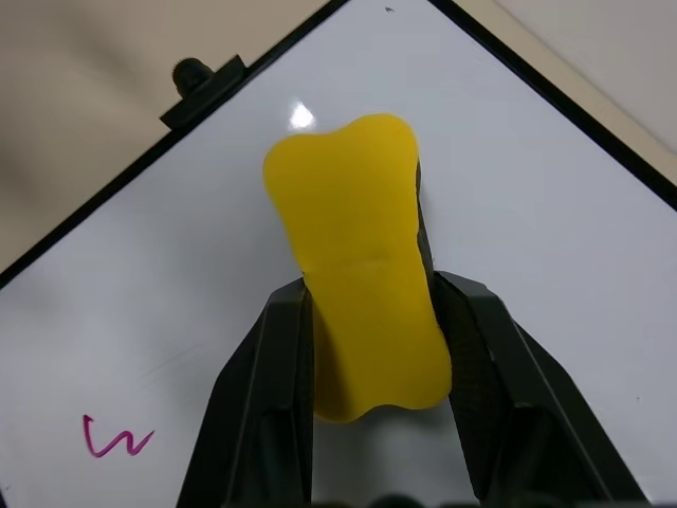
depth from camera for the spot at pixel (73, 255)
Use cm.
13.3 centimeters
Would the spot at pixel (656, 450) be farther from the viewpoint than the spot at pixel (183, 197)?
No
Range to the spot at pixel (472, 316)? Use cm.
7.6 centimeters
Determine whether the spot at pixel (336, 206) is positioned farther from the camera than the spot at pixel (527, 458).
Yes
